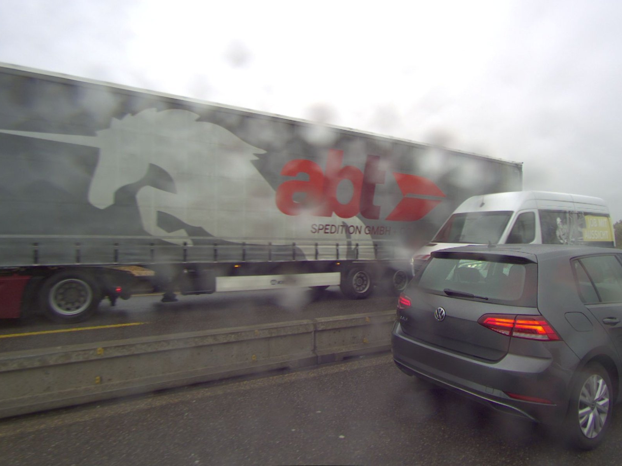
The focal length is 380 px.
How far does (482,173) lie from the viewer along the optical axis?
11649 millimetres

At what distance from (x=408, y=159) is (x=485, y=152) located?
3287 millimetres

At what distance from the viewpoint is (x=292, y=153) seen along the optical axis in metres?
8.58

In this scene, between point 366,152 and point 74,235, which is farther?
point 366,152

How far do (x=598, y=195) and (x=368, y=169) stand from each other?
606 centimetres

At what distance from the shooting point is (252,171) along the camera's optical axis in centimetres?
820

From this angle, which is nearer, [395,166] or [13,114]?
[13,114]

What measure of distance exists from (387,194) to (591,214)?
5034 millimetres

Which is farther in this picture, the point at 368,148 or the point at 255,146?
the point at 368,148

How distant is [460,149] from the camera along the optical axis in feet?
37.0

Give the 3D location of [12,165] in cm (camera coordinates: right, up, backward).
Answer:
(-476, 104, -625)

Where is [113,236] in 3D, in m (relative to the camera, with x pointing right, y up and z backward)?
(-3.52, -0.06, -6.95)

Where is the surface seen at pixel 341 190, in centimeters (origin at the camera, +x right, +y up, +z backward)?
(75, 100, -936)

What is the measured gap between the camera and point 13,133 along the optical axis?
20.4 ft

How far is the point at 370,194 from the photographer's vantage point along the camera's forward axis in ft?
32.0

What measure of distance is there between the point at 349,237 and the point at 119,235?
5018mm

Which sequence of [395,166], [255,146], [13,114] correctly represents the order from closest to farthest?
[13,114]
[255,146]
[395,166]

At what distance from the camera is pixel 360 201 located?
9.58 m

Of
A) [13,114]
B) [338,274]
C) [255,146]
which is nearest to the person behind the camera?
[13,114]

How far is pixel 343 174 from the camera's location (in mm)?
9281

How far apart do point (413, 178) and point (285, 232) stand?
407 cm

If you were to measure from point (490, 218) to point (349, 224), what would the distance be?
3.21 m

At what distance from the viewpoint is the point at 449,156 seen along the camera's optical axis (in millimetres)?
11037
